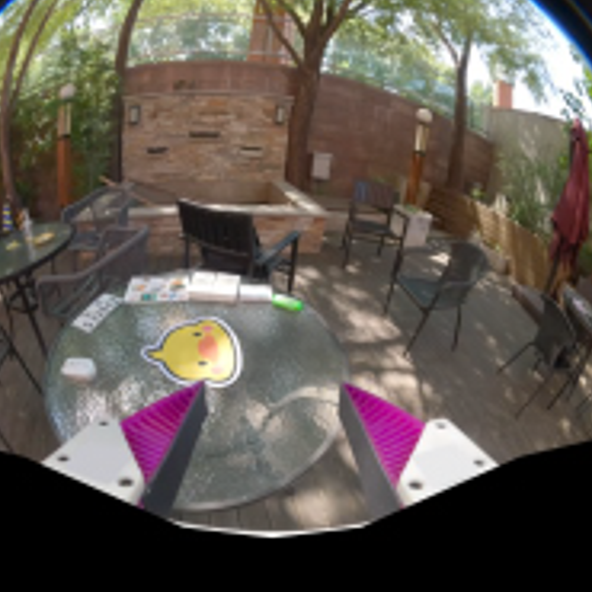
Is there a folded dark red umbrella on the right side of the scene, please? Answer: Yes, there is.
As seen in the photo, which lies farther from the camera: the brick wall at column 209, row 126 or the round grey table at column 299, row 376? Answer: the brick wall
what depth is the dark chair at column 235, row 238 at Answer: 131 centimeters
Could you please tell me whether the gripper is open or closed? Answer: The gripper is open.
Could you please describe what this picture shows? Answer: A gripper with two jaws is held over a round glass table with a few small items on it, on an outdoor patio with chairs, trees and walls.
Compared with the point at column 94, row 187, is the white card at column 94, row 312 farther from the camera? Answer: no
